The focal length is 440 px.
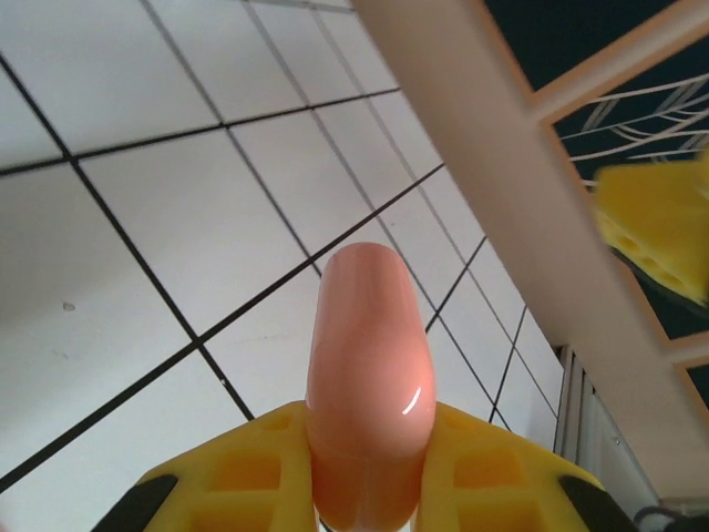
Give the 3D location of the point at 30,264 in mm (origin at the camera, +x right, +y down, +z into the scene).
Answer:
(-124, -2, 167)

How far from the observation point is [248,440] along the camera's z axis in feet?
0.235

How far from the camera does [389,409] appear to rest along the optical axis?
0.066 meters

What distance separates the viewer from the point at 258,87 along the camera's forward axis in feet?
1.027

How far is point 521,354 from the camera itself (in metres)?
0.471

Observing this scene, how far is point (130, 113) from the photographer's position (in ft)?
0.741

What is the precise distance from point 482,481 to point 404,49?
0.572 m

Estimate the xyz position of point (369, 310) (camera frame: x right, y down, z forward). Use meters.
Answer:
(0.003, 0.007, 0.075)

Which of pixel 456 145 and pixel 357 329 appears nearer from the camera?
pixel 357 329

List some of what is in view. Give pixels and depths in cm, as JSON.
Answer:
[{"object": "charging case", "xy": [368, 355], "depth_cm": 6.8}]

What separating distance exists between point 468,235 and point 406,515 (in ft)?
1.442

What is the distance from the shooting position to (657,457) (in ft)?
2.002

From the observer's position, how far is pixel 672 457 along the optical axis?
0.599 metres

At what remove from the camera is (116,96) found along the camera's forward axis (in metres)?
0.224

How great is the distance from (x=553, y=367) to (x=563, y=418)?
62 millimetres

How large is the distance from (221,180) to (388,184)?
7.16 inches

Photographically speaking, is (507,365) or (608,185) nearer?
(608,185)

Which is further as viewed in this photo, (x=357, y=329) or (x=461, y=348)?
(x=461, y=348)
